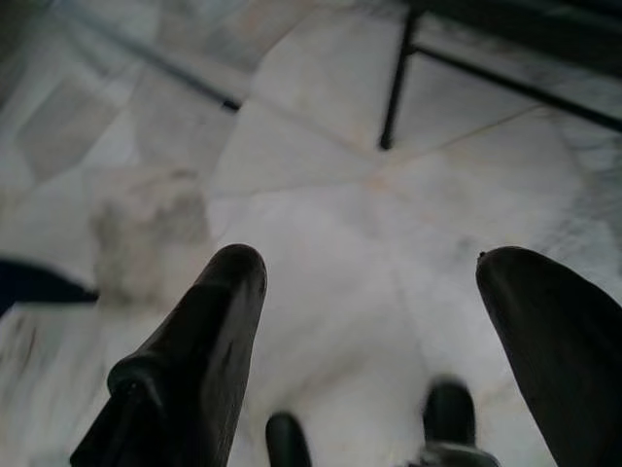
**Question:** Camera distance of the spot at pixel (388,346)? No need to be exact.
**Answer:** 65 cm.

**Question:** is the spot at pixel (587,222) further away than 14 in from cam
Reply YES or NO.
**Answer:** YES.

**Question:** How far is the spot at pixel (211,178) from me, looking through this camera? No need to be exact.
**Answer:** 85 cm.

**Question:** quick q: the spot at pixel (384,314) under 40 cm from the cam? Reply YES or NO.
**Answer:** NO.

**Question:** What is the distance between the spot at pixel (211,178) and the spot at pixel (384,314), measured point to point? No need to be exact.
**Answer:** 46 cm.

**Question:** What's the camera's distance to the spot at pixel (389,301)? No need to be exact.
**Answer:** 67 cm.

